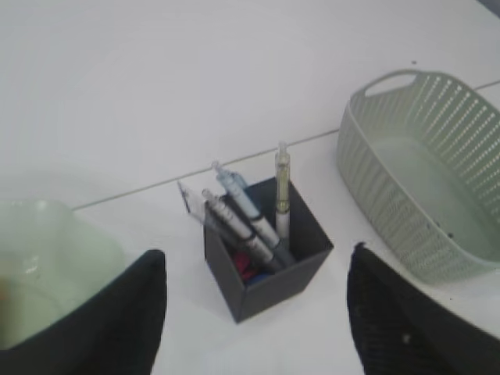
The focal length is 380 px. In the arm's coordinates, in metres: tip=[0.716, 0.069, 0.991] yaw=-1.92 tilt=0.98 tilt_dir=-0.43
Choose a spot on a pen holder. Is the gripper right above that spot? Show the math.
Pen holder: at (266, 258)
Spot straight below the gripper: below the image
Error right in the image: about 0.032 m
Error up in the image: about 0.080 m
Image right, in the arm's axes = (cos(yaw), sin(yaw)) = (cos(-1.92), sin(-1.92)) = (-0.342, -0.940)
Image up, in the arm's axes = (-sin(yaw), cos(yaw)) = (0.940, -0.342)
Move = error right * image right + error up * image up = 0.032 * (-0.342, -0.940) + 0.080 * (0.940, -0.342) = (0.064, -0.057) m
Goal = tip + move = (0.716, 0.069) + (0.064, -0.057) = (0.780, 0.012) m
Distance to move = sqrt(0.064^2 + (-0.057)^2) = 0.086 m
Lined up (within 0.02 m)? 0.086 >= 0.02, so no
